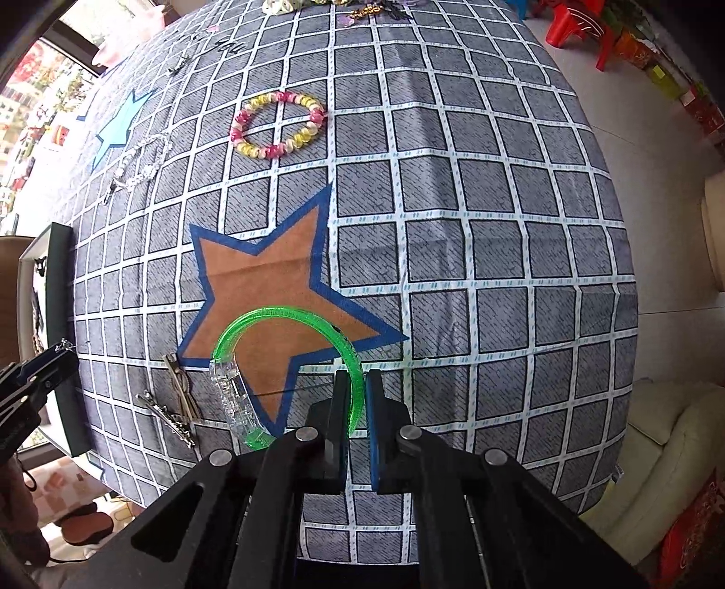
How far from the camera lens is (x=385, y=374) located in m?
0.157

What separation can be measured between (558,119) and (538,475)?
276 mm

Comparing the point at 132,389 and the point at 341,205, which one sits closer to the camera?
the point at 341,205

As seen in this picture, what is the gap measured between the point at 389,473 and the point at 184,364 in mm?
175

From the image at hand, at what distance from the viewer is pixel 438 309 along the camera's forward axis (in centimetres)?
15.3

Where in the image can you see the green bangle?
(254, 326)

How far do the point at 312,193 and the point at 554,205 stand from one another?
0.164 metres

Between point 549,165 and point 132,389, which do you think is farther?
point 132,389

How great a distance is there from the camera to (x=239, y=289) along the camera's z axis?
0.168 metres

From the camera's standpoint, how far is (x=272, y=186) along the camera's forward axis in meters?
0.166

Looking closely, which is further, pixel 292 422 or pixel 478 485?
pixel 292 422

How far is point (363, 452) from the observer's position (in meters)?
0.158

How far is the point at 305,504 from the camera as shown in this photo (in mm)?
163

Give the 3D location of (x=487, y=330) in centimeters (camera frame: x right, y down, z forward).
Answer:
(7.7, 1.2, 14.9)

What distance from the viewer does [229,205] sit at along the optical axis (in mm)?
170

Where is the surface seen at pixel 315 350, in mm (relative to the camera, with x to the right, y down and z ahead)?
(-23, 24, 162)

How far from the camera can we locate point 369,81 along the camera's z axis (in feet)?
0.519
